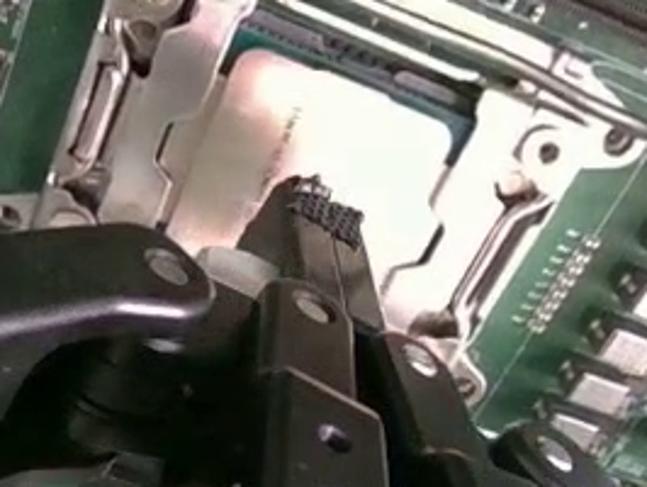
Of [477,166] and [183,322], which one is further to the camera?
[477,166]

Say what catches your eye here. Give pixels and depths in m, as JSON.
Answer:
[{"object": "cpu cover", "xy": [142, 91], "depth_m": 0.158}]

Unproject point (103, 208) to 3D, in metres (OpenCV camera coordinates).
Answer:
(-0.038, -0.006, 0.165)

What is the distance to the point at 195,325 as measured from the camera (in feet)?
0.365

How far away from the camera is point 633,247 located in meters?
0.182

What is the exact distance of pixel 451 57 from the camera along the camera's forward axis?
163 millimetres

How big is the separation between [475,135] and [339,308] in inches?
1.88

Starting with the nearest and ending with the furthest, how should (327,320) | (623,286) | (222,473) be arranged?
(222,473)
(327,320)
(623,286)

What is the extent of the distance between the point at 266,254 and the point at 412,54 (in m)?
0.039

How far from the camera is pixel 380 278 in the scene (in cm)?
17.5

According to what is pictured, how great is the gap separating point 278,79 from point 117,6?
28mm

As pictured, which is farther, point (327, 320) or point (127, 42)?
point (127, 42)

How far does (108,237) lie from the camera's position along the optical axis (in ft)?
0.381

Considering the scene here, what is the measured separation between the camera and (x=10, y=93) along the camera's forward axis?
16.4 cm

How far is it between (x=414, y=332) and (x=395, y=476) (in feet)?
0.246

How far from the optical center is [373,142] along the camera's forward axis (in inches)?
6.40

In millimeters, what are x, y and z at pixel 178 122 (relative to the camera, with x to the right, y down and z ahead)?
(-24, -20, 161)

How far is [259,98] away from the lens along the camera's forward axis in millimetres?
158
